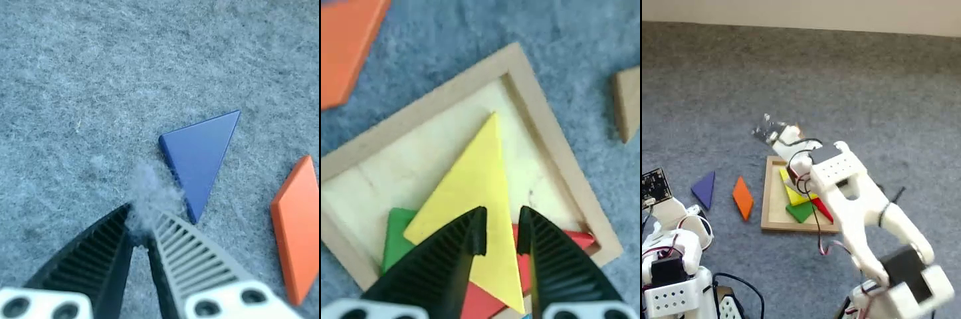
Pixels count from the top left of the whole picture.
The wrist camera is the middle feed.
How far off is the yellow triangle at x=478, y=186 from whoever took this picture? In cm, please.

13.6cm

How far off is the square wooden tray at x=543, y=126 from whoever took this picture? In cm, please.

13.4cm

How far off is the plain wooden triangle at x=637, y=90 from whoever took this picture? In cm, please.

13.3cm

